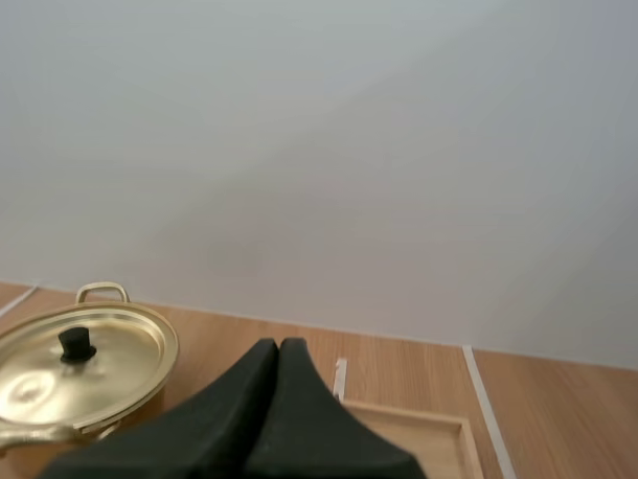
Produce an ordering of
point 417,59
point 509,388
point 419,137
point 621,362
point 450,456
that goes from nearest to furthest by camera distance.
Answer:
point 450,456 → point 417,59 → point 419,137 → point 509,388 → point 621,362

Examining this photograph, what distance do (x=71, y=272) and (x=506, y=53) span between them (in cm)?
60.9

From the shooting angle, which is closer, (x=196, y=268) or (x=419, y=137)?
(x=419, y=137)

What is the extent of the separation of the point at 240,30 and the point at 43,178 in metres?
0.32

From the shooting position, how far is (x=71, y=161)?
509 mm

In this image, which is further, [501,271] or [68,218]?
[68,218]

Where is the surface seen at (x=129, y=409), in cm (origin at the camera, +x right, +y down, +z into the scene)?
(-15.0, 13.4, 31.9)

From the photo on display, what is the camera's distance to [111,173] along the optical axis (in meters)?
0.51

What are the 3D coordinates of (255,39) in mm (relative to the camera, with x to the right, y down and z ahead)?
(-65, -207, 424)

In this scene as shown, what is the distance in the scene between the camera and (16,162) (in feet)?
1.70

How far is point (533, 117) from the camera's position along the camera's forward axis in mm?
418

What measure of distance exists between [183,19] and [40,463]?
16.67 inches

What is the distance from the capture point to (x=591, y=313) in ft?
1.62

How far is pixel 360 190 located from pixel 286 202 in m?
0.09

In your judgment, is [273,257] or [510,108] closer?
[510,108]

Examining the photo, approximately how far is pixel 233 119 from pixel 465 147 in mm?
258

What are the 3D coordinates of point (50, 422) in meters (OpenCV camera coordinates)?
(-0.200, 0.137, 0.303)

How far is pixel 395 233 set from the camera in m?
0.49

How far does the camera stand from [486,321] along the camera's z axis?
1.701 ft

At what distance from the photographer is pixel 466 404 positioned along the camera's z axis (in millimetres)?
442

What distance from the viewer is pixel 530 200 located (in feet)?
1.48

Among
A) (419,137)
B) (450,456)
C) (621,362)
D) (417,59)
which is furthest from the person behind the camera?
(621,362)

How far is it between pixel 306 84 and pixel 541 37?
23.4 centimetres
